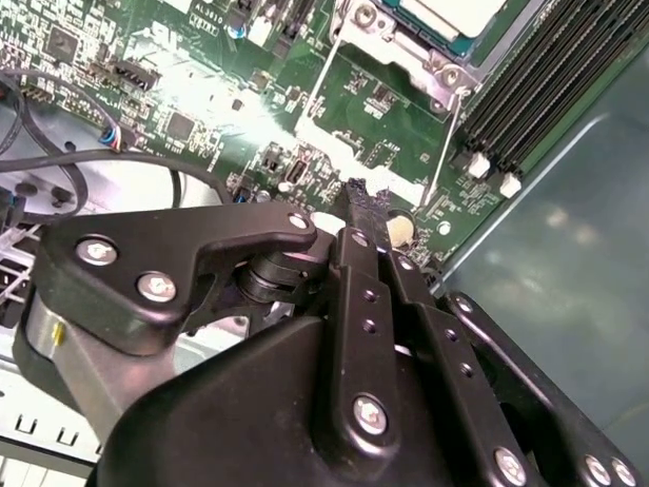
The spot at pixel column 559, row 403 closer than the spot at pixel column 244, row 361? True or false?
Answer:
False
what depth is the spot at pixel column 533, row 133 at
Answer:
It's 20 centimetres away.
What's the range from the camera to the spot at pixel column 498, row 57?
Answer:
Looks like 18 centimetres.
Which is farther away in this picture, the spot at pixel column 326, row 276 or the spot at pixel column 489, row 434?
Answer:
The spot at pixel column 326, row 276 is the farther one.
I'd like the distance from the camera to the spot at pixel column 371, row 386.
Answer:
That's 7 centimetres.
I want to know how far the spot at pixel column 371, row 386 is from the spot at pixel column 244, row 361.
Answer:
Looks like 2 centimetres.
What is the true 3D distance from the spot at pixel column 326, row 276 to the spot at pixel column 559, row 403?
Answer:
Straight line: 6 centimetres.
